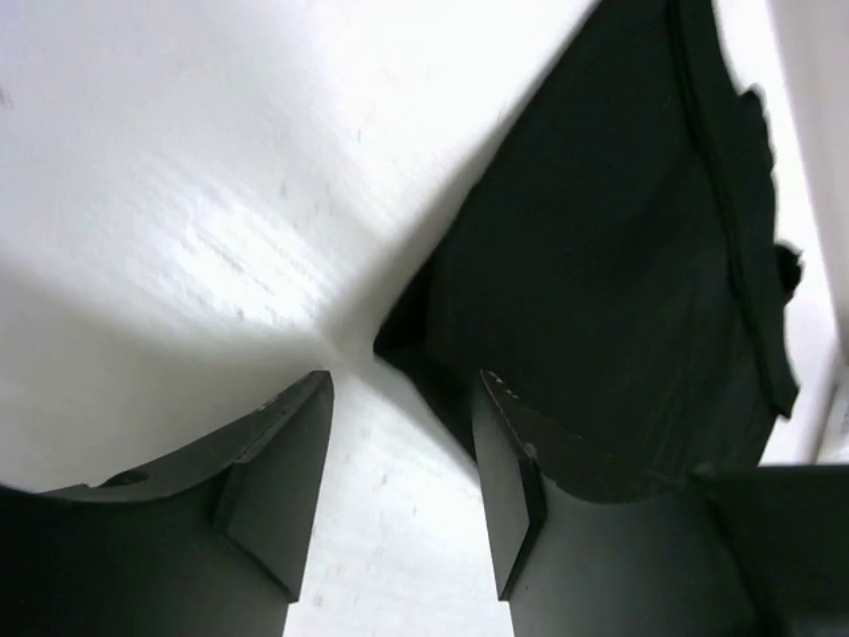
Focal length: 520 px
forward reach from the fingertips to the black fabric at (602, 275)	3.5 in
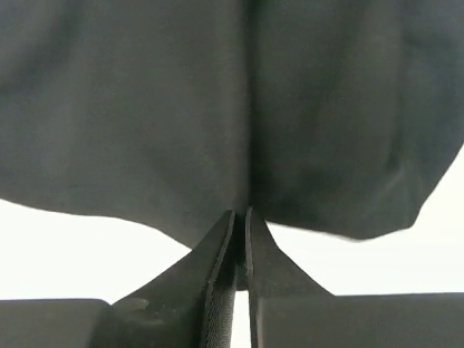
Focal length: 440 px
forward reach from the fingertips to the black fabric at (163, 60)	3.1 in
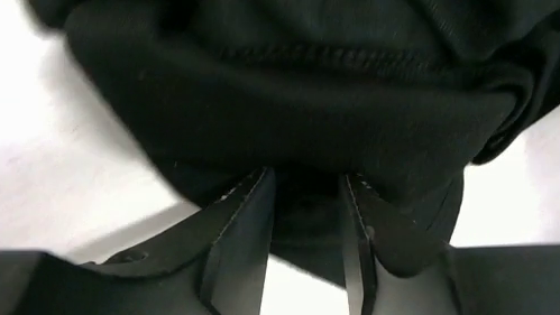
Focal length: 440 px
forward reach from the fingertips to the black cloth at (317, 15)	0.3 in
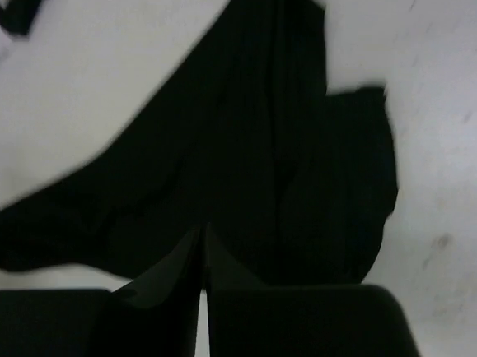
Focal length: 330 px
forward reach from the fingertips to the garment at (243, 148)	4.7 in
